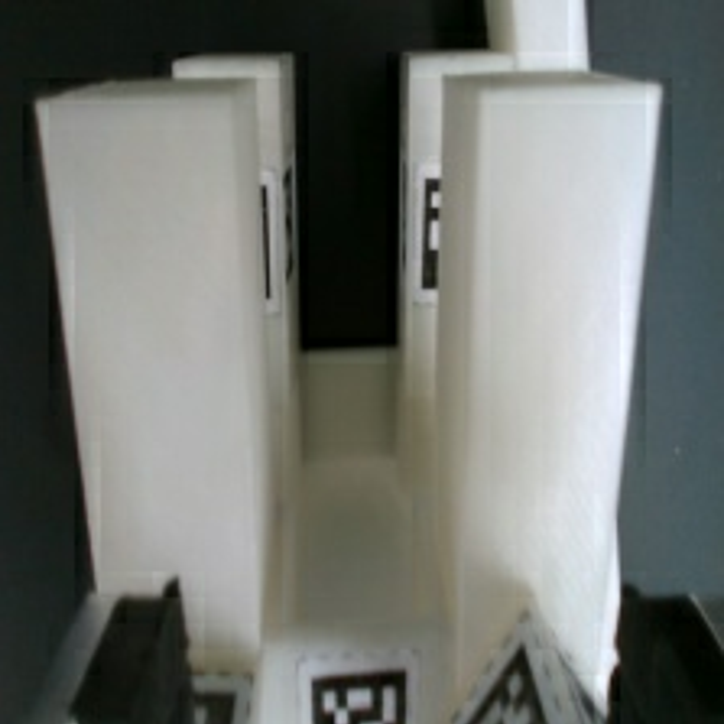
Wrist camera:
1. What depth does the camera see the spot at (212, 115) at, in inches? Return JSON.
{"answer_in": 3.1}
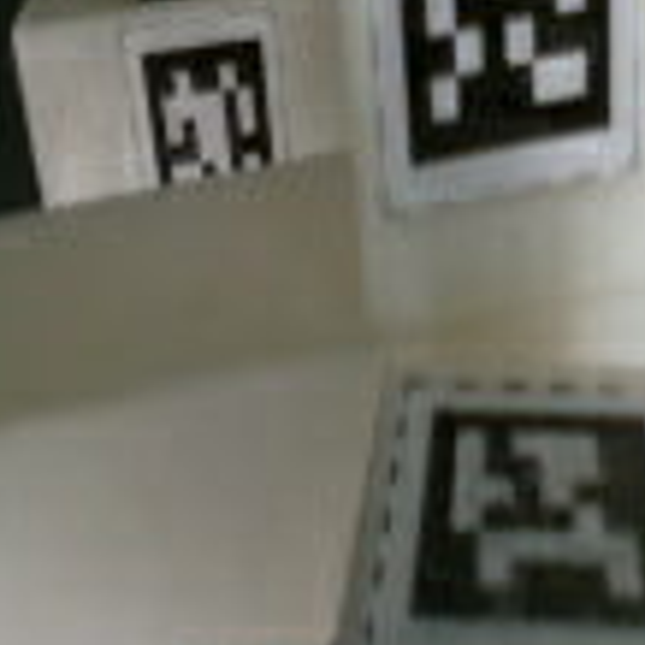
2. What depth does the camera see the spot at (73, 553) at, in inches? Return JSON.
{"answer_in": 4.3}
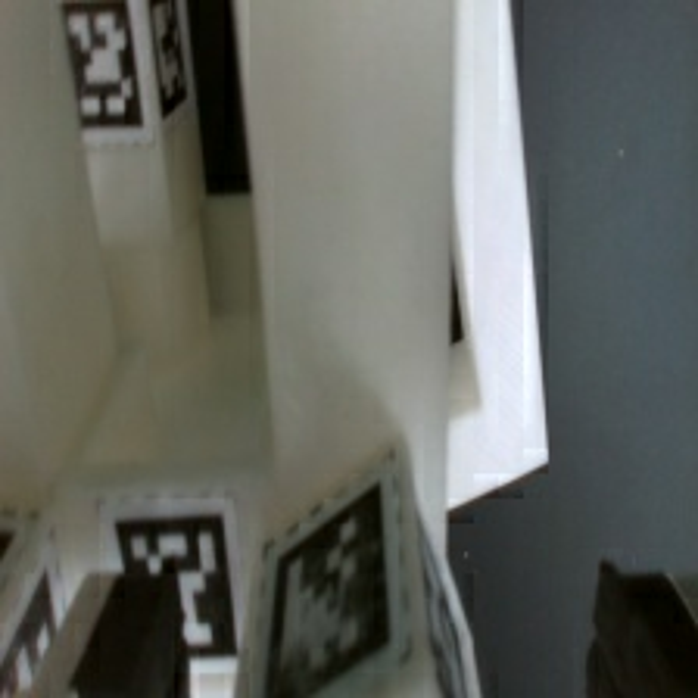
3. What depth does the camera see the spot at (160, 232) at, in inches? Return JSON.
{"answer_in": 6.0}
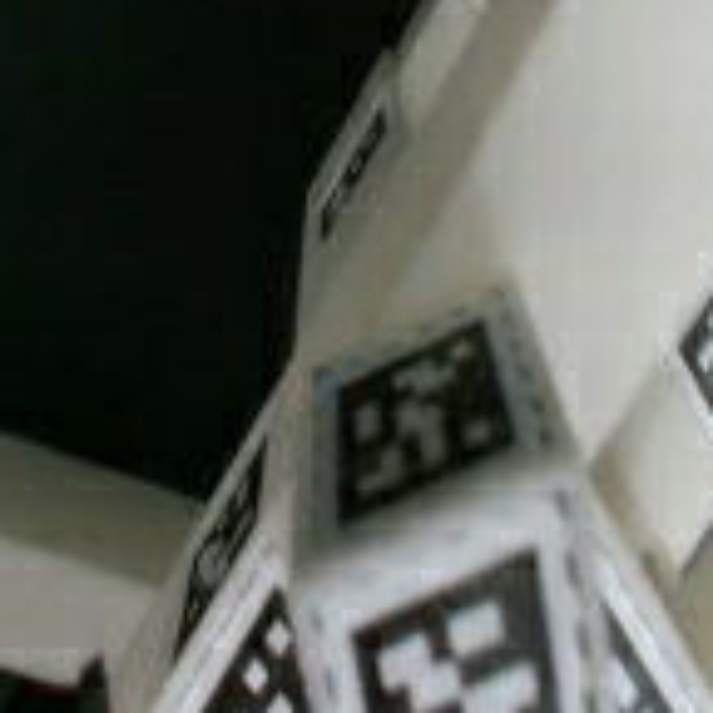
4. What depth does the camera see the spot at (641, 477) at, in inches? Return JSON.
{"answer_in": 7.9}
